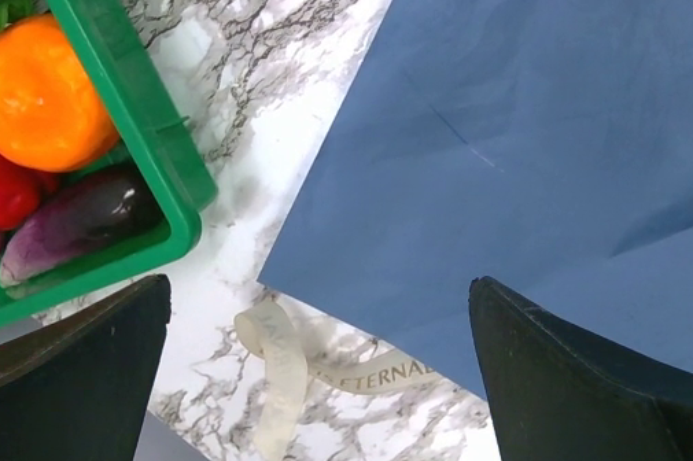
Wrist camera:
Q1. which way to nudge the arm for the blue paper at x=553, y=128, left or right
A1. Right

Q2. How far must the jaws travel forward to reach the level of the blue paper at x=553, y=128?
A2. 12.1 cm

